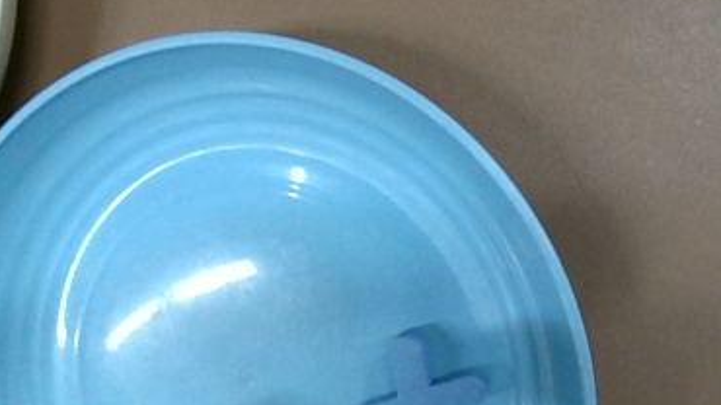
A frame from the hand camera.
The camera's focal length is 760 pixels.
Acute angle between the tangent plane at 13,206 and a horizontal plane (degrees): 36°
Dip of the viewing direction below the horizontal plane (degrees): 73°
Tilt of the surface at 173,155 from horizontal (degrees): 15°
